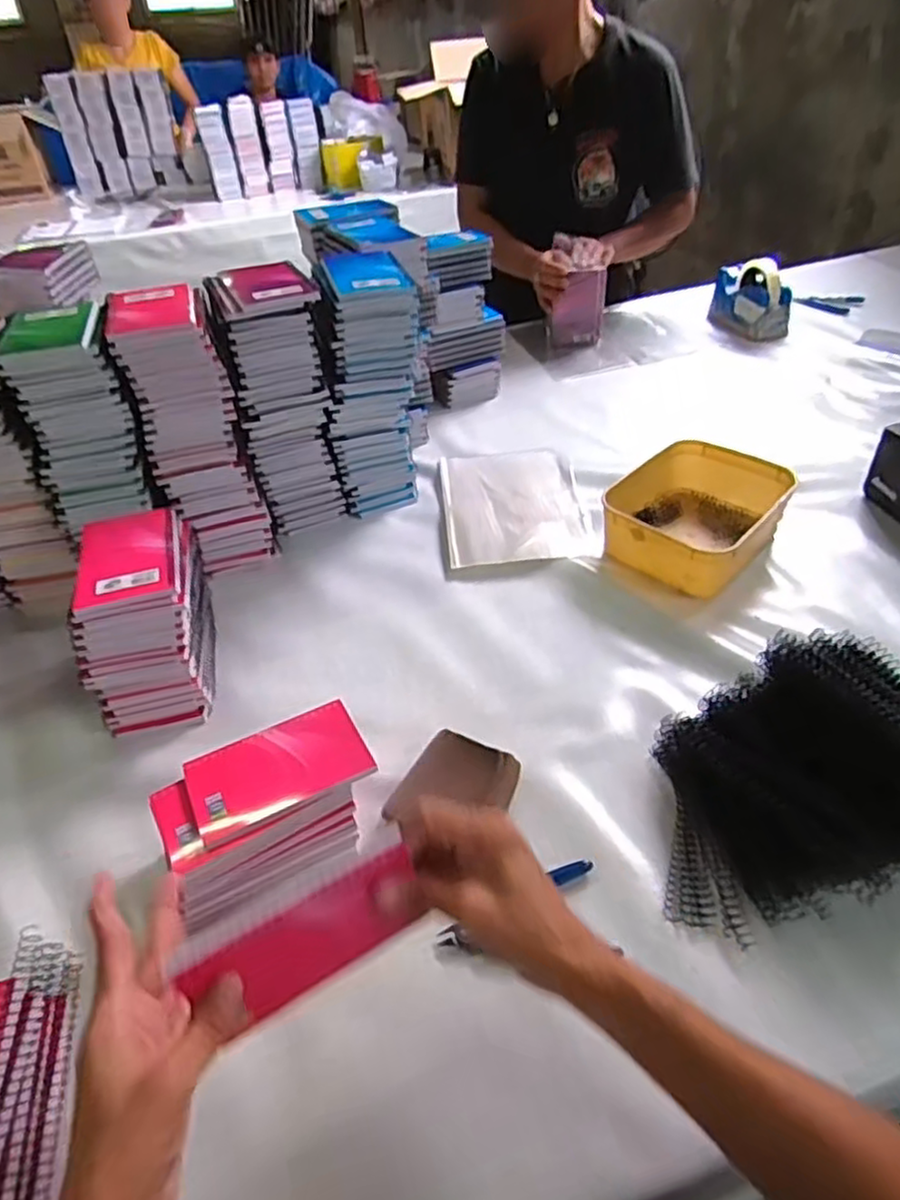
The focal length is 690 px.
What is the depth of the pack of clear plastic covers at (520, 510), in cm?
88.3
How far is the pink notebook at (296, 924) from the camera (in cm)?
36.6
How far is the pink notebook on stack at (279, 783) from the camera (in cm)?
52.2
